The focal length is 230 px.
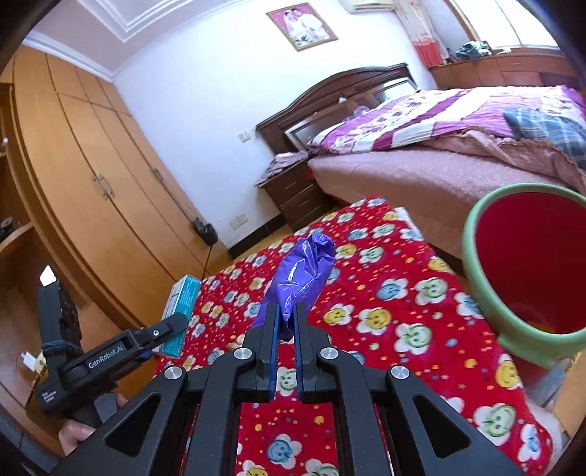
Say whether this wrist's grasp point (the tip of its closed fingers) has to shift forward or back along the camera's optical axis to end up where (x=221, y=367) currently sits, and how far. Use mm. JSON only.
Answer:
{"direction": "back", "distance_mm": 59}

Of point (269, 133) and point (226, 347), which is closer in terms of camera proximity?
point (226, 347)

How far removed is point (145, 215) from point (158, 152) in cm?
111.6

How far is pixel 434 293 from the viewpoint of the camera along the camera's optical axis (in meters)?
0.203

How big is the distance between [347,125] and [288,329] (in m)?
1.901

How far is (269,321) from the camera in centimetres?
10.2

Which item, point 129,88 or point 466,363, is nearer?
point 466,363

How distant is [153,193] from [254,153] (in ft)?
3.444

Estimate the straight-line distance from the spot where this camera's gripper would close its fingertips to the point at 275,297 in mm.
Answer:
12

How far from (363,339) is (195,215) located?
1934mm

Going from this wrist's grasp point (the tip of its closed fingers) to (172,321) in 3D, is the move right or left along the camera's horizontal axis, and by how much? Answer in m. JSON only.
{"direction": "left", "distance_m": 0.107}

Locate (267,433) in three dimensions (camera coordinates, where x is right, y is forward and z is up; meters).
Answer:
(-0.022, 0.180, -0.193)

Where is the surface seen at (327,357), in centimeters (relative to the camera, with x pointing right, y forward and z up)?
(1.4, 7.6, -3.9)

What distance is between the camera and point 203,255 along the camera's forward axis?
155.6cm

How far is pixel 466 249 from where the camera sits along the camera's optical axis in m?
0.192

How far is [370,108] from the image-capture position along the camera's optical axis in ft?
6.175

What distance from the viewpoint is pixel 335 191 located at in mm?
1571

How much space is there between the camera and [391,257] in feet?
0.958

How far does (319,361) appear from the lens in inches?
2.98

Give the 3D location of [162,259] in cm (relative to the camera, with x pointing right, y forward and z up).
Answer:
(-63.7, 102.6, -4.5)

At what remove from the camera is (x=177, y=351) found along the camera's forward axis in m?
0.186

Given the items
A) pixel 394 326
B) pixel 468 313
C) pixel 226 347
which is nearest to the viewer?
pixel 468 313

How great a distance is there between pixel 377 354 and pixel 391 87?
2.818 meters

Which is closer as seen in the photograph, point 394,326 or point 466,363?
point 466,363

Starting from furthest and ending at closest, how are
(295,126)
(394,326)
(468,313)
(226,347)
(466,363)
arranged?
1. (295,126)
2. (226,347)
3. (394,326)
4. (468,313)
5. (466,363)

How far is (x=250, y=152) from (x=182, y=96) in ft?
3.032

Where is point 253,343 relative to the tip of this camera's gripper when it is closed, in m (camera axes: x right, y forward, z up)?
(-0.016, -0.039, -0.003)
